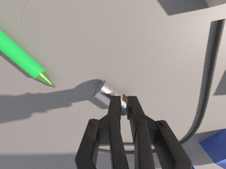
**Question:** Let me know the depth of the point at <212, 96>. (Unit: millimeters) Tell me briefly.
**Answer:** The point at <212, 96> sits 147 millimeters from the camera.

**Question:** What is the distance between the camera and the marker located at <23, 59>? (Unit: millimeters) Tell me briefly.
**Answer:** Along the camera's viewing axis, the marker located at <23, 59> is 112 millimeters out.

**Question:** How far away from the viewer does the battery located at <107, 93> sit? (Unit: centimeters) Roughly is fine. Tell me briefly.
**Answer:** The battery located at <107, 93> appears at a camera distance of 12 centimeters.

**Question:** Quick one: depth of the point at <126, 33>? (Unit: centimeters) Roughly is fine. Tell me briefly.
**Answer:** The point at <126, 33> appears at a camera distance of 11 centimeters.

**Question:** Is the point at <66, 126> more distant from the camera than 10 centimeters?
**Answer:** Yes

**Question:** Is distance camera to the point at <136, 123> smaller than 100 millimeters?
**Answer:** Yes

